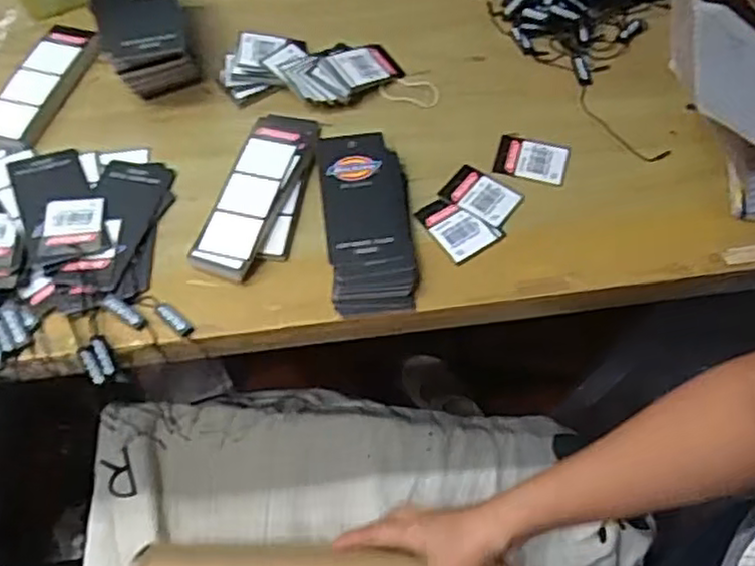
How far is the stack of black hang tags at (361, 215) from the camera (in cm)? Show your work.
Opposite edges: (358, 135), (379, 314)
True size ≈ 12.1 cm
Size in the image = sqrt((379 - 358)^2 + (314 - 135)^2) = 180 px
Focal length ≈ 690 px
Depth = focal length * true size / size in the image = 690 * 12.1 / 180 = 46.4 cm
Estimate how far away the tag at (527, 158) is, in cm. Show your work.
Opposite edges: (497, 153), (567, 168)
True size ≈ 5.2 cm
Size in the image = sqrt((567 - 497)^2 + (168 - 153)^2) = 72 px
Depth = focal length * true size / size in the image = 690 * 5.2 / 72 = 49.8 cm
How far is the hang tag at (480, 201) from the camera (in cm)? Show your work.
Opposite edges: (449, 180), (512, 215)
True size ≈ 5.0 cm
Size in the image = sqrt((512 - 449)^2 + (215 - 180)^2) = 72 px
Depth = focal length * true size / size in the image = 690 * 5.0 / 72 = 47.9 cm
